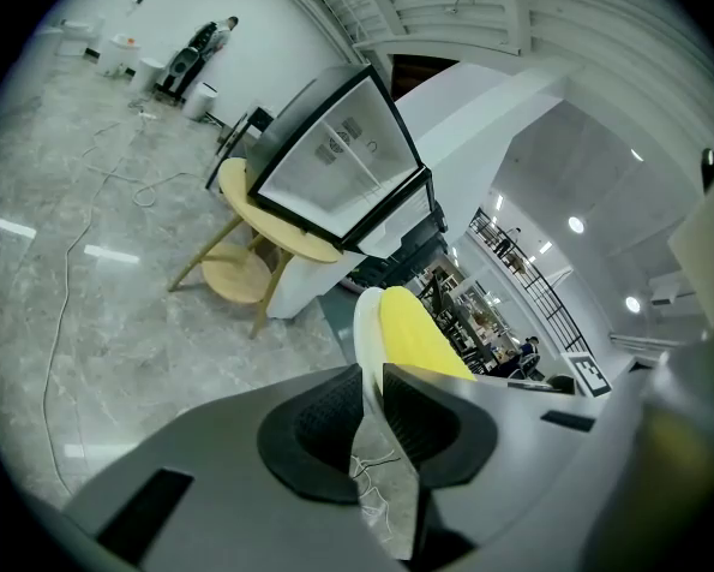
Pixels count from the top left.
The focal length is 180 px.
Could you check if the point at (515, 240) is closer to the camera than 3 m?
a. Yes
b. No
Answer: b.
distance from camera to the point at (487, 331)?
a. 7.6 m
b. 3.0 m
c. 1.9 m
d. 4.8 m
Answer: c.
Along the viewing direction, how far away is the point at (484, 250)?
a. 4.9 m
b. 2.3 m
c. 23.1 m
d. 10.7 m
Answer: a.
Determine whether the point at (207, 204) is located at a distance greater than 0.9 m from the camera.
a. No
b. Yes
Answer: b.
If I'm looking through this camera, how far away is the point at (388, 119)?
a. 0.4 m
b. 0.6 m
c. 0.9 m
d. 0.3 m
Answer: a.
How far is the point at (484, 250) away from the point at (487, 331)?
a. 2.9 m
b. 9.5 m
c. 4.3 m
d. 6.4 m
Answer: c.
What is the distance between the camera and the point at (306, 130)?
a. 0.4 m
b. 0.2 m
Answer: a.
